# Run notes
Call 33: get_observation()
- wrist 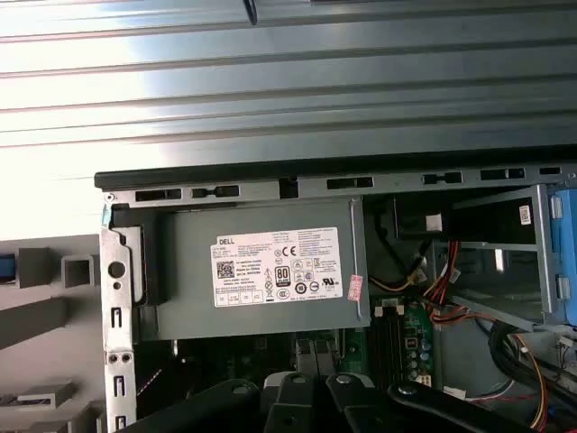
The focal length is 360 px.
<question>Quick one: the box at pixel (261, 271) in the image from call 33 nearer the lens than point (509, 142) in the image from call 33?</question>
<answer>yep</answer>
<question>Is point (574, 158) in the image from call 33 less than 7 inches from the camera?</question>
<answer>nope</answer>
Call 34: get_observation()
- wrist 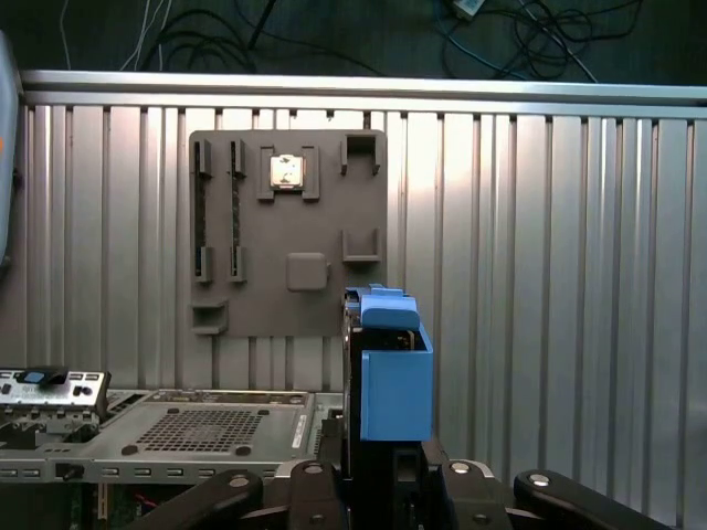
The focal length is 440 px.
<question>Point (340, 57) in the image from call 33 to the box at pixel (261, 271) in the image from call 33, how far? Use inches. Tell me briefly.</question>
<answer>It comes to 10.9 inches.</answer>
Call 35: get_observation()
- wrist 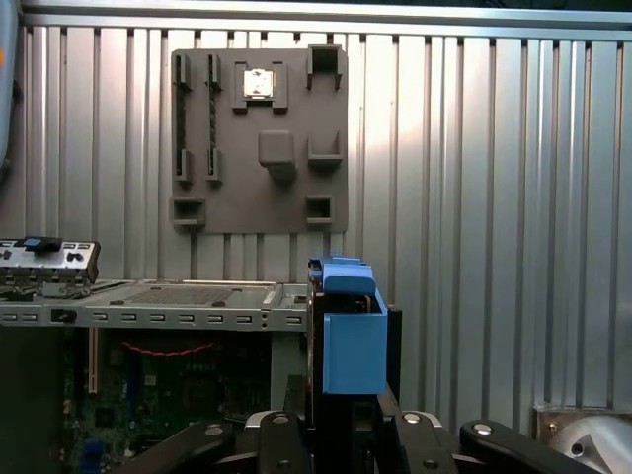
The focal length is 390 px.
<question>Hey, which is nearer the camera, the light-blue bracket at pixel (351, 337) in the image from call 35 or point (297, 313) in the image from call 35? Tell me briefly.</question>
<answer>The nearer one is the light-blue bracket at pixel (351, 337) in the image from call 35.</answer>
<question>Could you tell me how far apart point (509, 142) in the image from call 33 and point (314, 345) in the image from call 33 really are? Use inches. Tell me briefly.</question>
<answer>I get 13.9 inches.</answer>
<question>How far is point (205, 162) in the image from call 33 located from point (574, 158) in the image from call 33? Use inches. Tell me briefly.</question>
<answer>Best guess: 12.2 inches.</answer>
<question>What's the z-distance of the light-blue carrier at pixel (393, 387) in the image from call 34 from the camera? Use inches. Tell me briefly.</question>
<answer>It's about 4.5 inches away.</answer>
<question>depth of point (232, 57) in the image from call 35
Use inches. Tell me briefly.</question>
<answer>Point (232, 57) in the image from call 35 sits about 17.9 inches away.</answer>
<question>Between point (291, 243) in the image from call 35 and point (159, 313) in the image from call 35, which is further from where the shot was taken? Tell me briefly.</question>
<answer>That's point (291, 243) in the image from call 35.</answer>
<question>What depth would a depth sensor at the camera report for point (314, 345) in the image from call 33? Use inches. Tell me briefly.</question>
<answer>That's 5.9 inches.</answer>
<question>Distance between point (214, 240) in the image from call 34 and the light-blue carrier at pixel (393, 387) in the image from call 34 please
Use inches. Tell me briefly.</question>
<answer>Estimated: 15.0 inches.</answer>
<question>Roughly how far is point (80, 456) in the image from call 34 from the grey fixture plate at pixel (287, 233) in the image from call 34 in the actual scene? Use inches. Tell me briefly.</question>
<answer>It's about 10.4 inches.</answer>
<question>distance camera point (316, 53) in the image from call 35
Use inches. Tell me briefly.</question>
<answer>Estimated at 17.4 inches.</answer>
